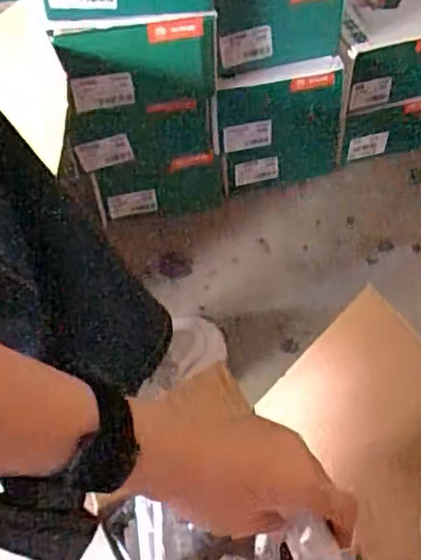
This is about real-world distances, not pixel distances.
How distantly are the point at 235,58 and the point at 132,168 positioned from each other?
184mm

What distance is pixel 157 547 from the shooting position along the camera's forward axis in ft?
1.842

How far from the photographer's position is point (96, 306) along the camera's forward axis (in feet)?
1.827

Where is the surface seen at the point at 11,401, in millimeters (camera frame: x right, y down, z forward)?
(-89, 54, 317)

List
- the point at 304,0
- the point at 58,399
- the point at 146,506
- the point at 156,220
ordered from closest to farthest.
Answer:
the point at 58,399, the point at 146,506, the point at 304,0, the point at 156,220

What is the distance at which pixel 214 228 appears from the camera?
0.887m

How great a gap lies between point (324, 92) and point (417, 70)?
0.152m

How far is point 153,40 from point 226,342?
1.103 feet

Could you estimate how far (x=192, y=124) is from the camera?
2.513 ft

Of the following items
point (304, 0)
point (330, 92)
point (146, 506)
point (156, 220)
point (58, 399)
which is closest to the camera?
point (58, 399)

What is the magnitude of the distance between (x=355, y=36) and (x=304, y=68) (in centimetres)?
9.4

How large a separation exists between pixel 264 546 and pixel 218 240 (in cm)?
43.3

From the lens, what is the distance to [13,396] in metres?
0.319

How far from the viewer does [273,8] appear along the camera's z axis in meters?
0.699

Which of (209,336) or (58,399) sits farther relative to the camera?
(209,336)

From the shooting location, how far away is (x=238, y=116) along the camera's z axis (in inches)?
30.58

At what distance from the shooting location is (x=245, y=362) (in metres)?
0.744

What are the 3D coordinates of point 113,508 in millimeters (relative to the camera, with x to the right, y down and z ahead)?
(-78, 189, 575)

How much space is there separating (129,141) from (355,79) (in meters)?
0.293

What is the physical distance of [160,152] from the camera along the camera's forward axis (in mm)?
793

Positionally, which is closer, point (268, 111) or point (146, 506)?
point (146, 506)

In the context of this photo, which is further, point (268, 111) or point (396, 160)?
point (396, 160)

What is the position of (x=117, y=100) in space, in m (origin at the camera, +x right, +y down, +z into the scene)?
(-0.097, -0.191, 0.701)
